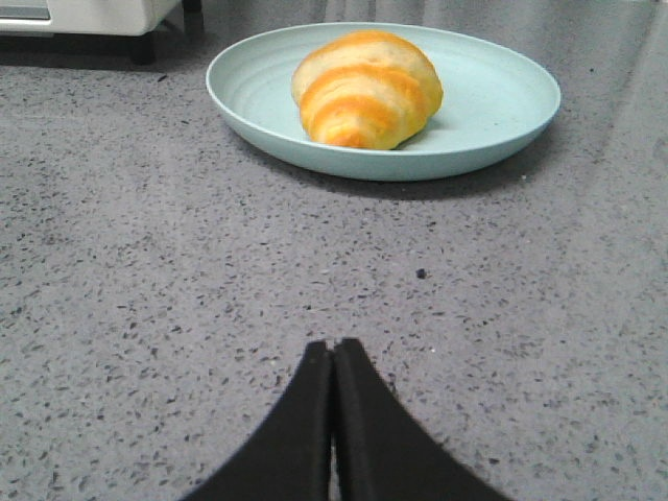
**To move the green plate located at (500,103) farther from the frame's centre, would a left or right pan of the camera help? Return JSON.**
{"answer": "left"}

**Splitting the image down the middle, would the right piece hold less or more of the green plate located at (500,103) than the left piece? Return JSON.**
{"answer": "more"}

